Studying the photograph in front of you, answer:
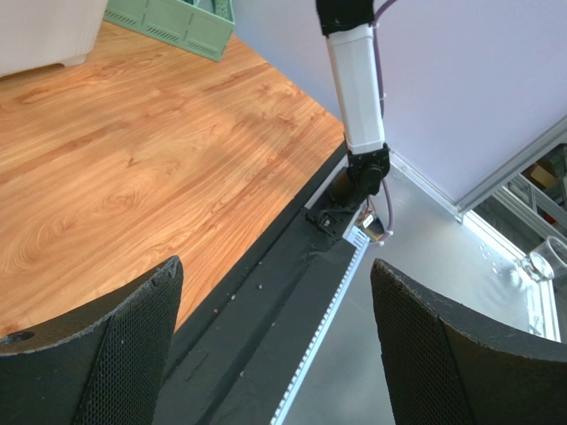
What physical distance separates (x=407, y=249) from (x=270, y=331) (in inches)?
14.27

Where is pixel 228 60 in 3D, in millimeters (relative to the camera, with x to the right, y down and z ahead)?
(-121, -331, 835)

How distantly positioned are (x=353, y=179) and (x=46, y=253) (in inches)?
17.67

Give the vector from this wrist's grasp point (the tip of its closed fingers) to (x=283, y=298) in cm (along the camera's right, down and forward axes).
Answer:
(0.3, 9.6, 37.1)

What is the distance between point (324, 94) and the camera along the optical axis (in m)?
0.920

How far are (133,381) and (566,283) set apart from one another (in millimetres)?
3574

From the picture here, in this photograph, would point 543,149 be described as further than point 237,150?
Yes

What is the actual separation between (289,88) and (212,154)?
13.88 inches

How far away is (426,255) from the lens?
0.749 m

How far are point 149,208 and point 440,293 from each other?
52.7 centimetres

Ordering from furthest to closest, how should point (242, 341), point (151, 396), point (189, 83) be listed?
point (189, 83) > point (242, 341) > point (151, 396)

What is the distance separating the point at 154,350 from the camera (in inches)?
4.38

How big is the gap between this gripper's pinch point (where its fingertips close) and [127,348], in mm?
68

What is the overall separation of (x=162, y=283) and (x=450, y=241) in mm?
810

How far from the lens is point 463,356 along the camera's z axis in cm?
7.3

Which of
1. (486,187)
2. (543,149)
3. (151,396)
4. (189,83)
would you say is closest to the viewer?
(151,396)

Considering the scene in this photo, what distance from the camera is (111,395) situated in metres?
0.084

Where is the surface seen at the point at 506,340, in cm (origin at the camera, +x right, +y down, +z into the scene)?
(4.2, 2.4, 7.2)

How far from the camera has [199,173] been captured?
1.931 feet

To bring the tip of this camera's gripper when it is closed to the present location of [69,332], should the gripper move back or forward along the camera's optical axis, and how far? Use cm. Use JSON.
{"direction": "back", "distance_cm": 7.5}

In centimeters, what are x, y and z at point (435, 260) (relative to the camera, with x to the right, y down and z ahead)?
(29.9, 9.4, 75.6)

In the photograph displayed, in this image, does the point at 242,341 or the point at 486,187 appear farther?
the point at 486,187

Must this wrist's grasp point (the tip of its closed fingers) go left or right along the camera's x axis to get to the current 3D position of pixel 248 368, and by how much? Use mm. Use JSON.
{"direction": "left", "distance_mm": 37}

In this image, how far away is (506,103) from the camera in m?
0.782

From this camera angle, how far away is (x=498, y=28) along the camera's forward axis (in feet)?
2.381

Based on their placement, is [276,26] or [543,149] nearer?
[543,149]

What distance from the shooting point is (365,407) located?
18.92 inches
